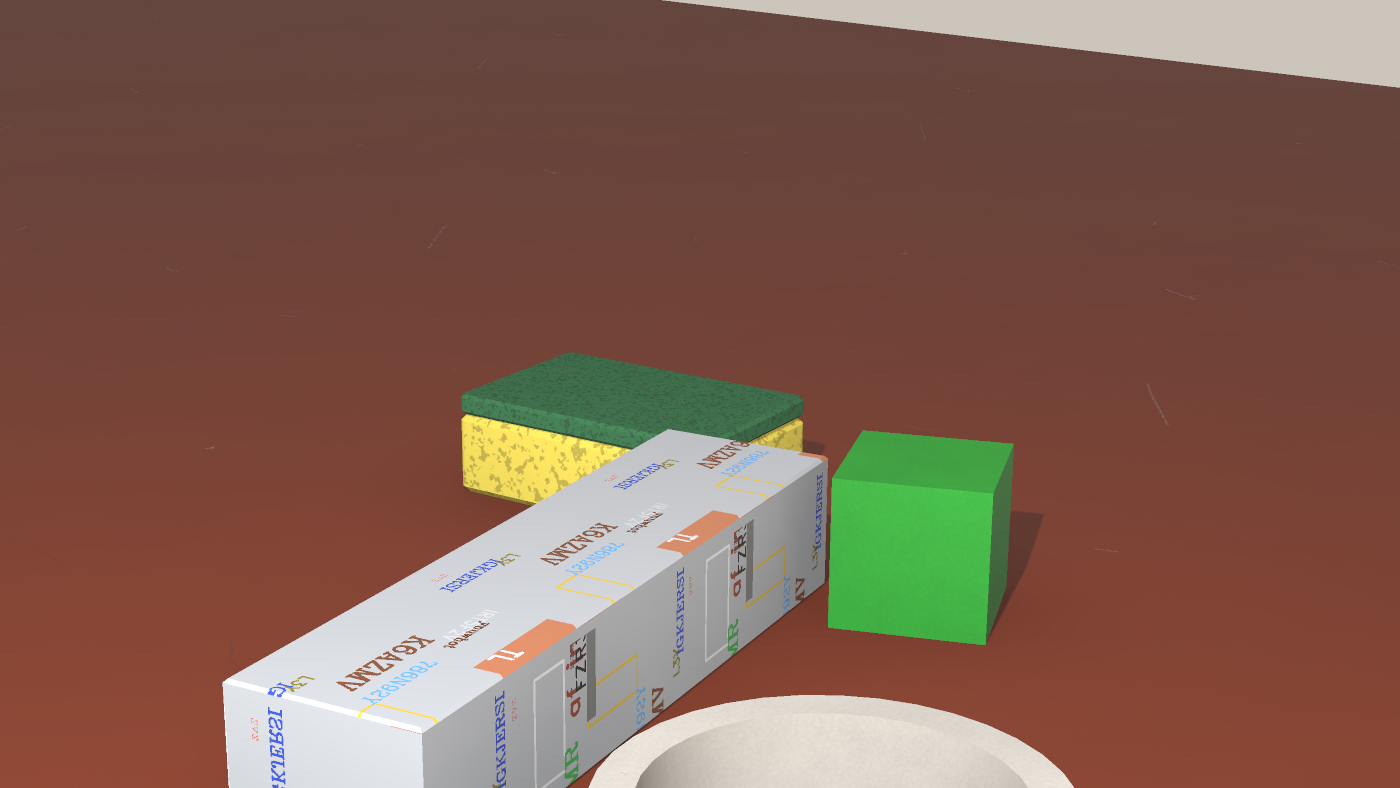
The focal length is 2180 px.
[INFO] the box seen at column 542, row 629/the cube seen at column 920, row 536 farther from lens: The cube.
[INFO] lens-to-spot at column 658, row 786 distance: 43.1 centimetres.
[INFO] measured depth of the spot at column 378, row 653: 44.5 centimetres.
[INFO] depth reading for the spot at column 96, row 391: 73.9 centimetres.
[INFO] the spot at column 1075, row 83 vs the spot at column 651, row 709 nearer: The spot at column 651, row 709.
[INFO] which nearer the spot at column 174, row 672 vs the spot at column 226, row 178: The spot at column 174, row 672.
